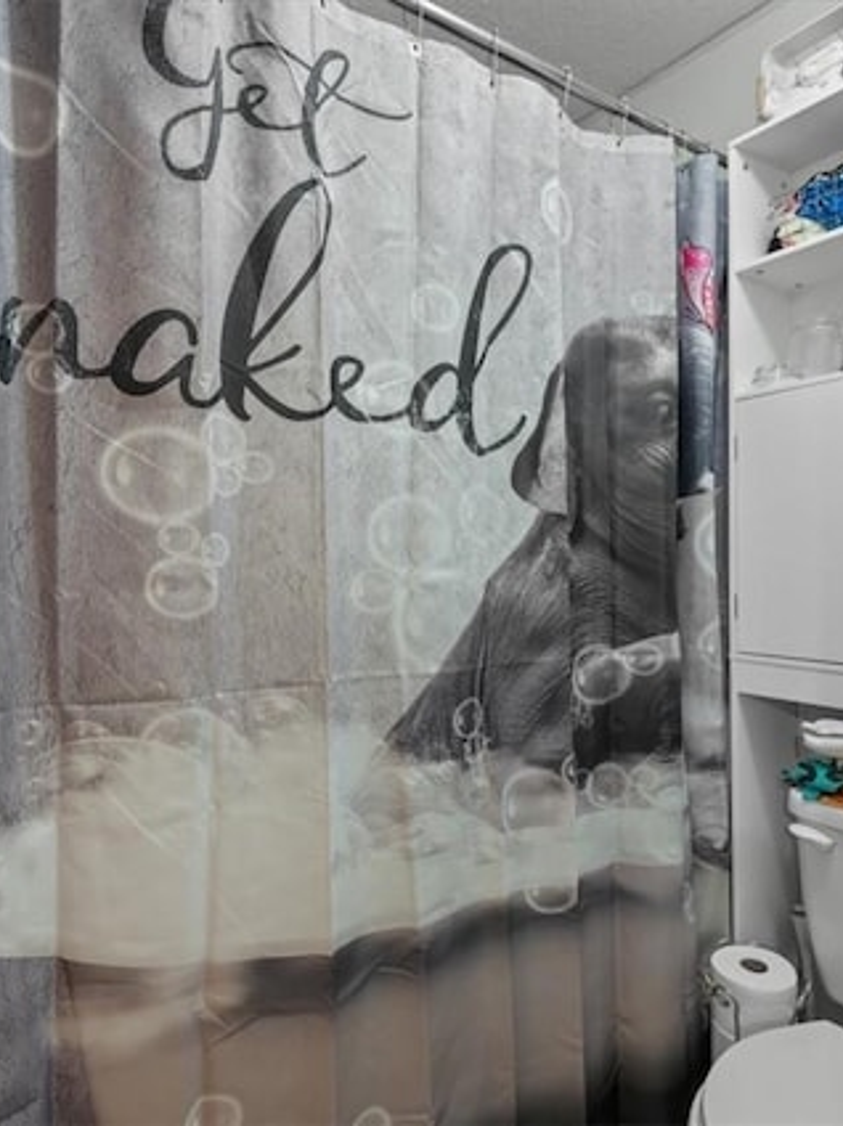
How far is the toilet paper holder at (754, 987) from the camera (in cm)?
145.1
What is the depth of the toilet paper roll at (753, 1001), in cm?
140.5
